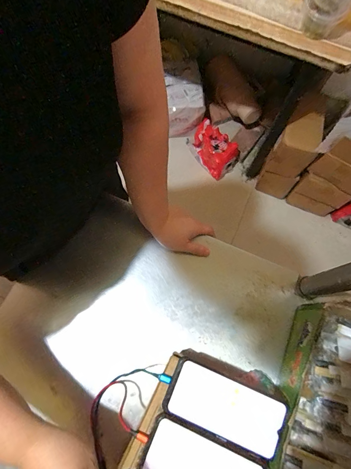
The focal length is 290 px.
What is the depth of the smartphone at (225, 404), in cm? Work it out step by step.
Edges: (168, 385), (279, 437)
Actual size parallel to the image plane ≈ 16.9 cm
Apparent size = sqrt((279 - 168)^2 + (437 - 385)^2) = 123 px
Distance = focal length * actual size / apparent size = 290 * 16.9 / 123 = 39.8 cm
